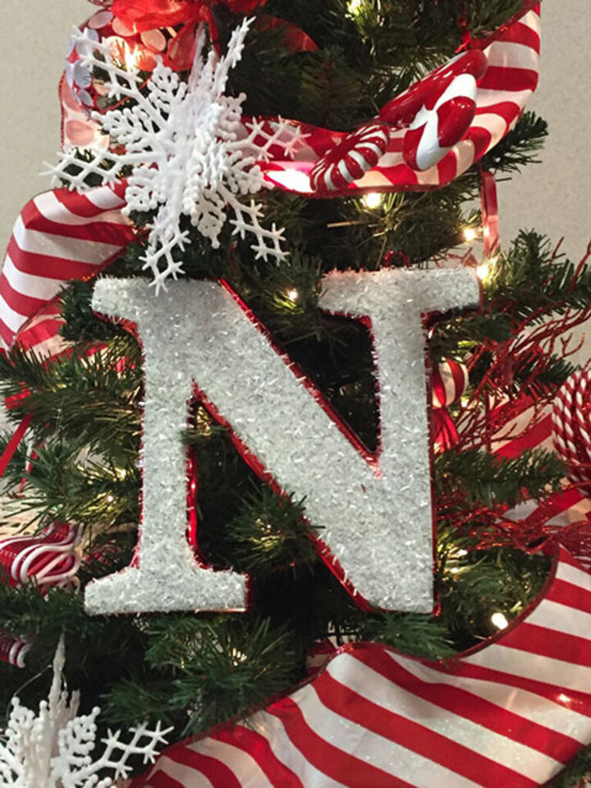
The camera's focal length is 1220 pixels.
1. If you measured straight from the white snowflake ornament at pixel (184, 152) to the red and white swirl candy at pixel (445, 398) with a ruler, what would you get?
11.0 in
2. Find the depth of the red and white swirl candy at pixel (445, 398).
36.2 in
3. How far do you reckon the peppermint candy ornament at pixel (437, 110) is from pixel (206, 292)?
7.9 in
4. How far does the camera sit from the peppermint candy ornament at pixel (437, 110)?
28.9 in
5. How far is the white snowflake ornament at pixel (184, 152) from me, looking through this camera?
30.9 in
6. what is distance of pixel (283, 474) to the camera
31.8 in
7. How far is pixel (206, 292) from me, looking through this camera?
32.6 in
